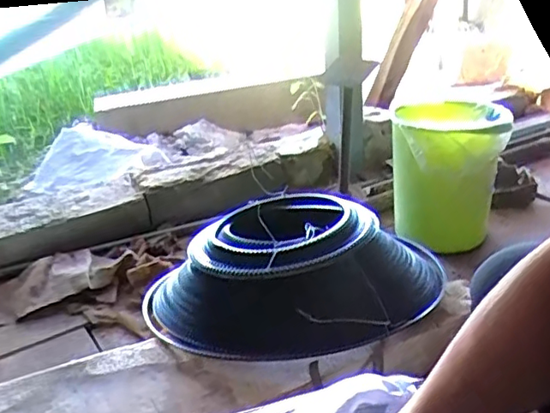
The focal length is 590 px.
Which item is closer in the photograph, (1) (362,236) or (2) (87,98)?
(1) (362,236)

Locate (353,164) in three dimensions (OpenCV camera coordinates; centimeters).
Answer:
(21.2, -11.2, 158.8)

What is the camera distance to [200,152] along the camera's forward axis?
2.13 m

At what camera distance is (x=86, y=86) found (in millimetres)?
2524

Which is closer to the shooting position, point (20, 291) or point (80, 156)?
point (20, 291)

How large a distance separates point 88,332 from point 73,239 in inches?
11.79

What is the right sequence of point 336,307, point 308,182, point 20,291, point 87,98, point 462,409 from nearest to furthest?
point 462,409 < point 336,307 < point 20,291 < point 308,182 < point 87,98

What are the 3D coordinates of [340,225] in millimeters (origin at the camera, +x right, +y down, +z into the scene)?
(111, 33, 993)

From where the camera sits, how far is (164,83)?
2.72m

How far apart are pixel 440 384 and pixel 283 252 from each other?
18.39 inches

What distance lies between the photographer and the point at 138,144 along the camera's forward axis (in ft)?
6.18

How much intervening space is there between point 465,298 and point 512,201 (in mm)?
612

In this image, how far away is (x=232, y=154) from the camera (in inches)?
64.11

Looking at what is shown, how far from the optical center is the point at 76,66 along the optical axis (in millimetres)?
2584

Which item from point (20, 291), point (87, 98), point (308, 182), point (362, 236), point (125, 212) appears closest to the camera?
point (362, 236)

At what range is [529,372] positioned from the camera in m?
0.46

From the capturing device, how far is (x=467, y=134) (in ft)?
3.98

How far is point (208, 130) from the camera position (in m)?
2.13

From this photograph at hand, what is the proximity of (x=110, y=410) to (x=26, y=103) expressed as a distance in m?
1.75

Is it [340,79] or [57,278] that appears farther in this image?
[340,79]

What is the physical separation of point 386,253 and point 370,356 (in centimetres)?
19.6

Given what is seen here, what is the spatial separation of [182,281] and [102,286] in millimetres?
259

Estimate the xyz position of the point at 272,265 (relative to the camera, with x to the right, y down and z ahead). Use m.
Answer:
(-0.003, 0.092, 0.923)
